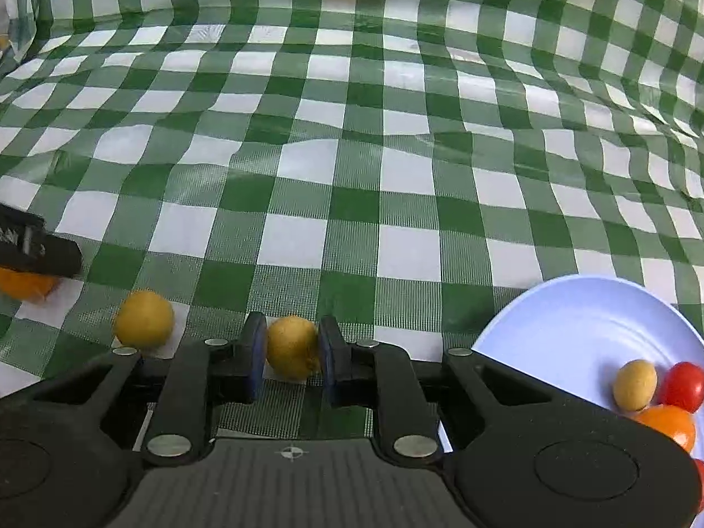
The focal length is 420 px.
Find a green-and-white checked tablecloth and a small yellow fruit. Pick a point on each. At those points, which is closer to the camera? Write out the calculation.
Green-and-white checked tablecloth: pixel (342, 210), depth ≈ 22.7 cm
Small yellow fruit: pixel (291, 347), depth ≈ 13.2 cm
Depths: 13.2 < 22.7
Answer: small yellow fruit
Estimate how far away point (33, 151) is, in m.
0.253
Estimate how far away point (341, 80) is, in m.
0.306
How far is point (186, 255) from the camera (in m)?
0.212
